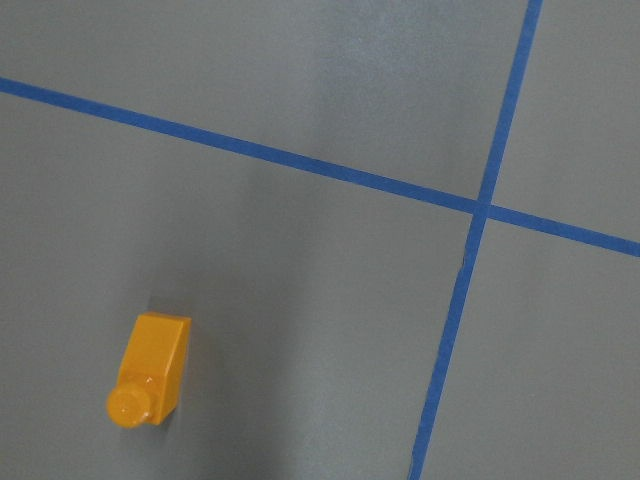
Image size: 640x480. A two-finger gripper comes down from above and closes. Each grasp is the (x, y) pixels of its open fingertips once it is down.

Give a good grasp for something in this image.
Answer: [[110, 358], [190, 372]]

